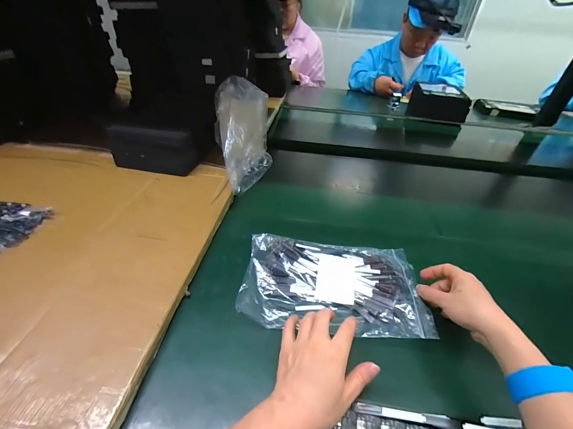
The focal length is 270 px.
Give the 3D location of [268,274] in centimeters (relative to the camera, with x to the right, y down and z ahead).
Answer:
(-2.4, 8.1, 36.1)

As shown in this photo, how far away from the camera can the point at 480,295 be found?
0.27m

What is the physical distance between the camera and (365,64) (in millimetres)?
1294

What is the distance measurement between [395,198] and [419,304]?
1.40m

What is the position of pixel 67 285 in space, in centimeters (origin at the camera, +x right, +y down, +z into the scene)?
(-25.1, 8.2, 30.7)

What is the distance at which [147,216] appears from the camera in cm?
42.5

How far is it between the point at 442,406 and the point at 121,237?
17.53 inches

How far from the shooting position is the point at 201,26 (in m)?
0.80

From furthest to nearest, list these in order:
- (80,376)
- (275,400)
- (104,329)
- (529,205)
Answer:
1. (529,205)
2. (104,329)
3. (80,376)
4. (275,400)

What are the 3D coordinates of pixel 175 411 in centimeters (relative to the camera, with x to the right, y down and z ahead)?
(-10.3, 18.3, 24.8)

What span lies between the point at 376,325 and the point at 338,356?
91 millimetres

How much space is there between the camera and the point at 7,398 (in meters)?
0.23

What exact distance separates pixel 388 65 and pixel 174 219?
1.30 m

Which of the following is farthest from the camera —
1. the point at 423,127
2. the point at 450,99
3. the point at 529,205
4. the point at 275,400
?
the point at 529,205

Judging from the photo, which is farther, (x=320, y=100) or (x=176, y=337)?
(x=320, y=100)

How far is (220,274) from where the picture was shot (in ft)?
1.23

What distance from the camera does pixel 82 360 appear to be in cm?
26.2

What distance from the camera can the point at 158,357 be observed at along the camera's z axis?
0.29m

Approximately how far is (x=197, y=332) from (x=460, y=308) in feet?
0.93

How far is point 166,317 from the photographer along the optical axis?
30.5cm

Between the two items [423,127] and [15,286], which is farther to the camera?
[423,127]

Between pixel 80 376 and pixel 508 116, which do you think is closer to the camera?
pixel 80 376

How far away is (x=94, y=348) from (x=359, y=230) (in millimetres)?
1524
